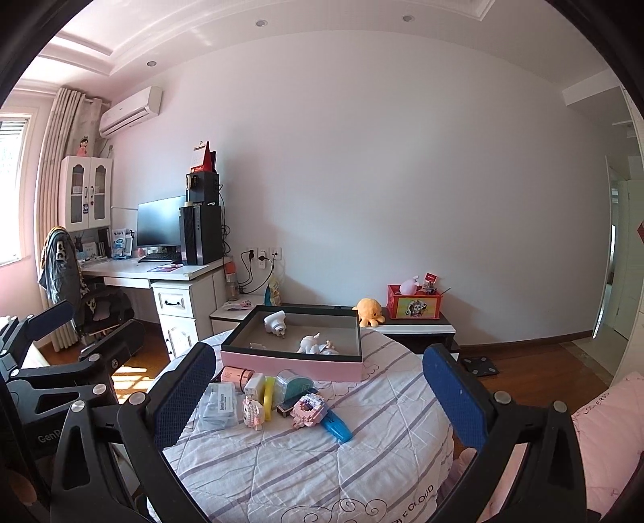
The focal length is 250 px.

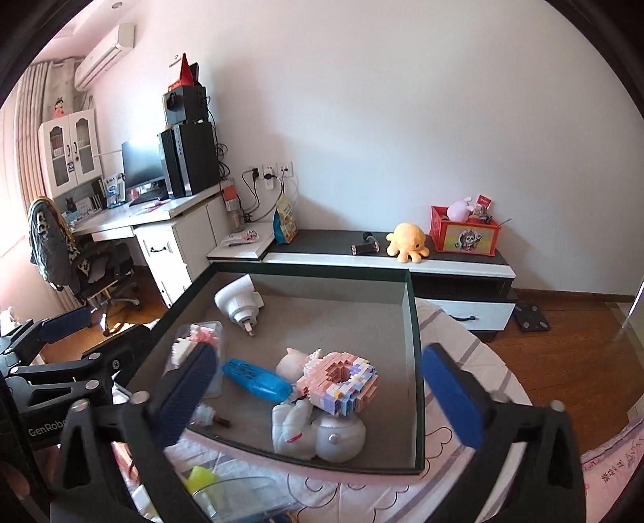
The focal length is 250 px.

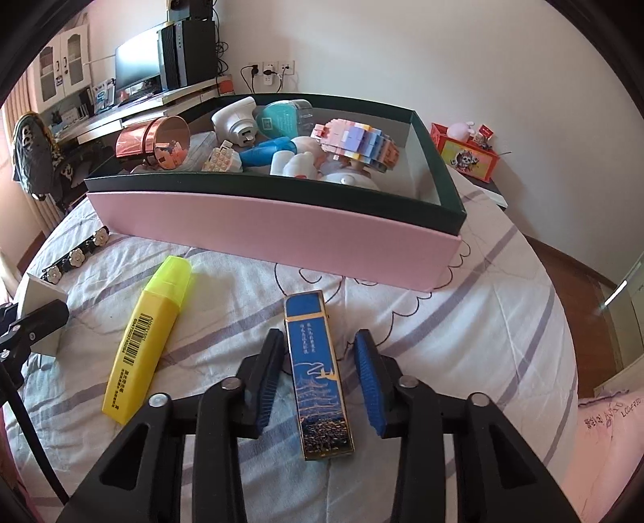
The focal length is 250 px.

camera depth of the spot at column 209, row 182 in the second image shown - 45.9 in
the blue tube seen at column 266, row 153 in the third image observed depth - 6.1 in
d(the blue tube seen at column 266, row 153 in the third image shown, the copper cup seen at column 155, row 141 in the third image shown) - 3.4 in
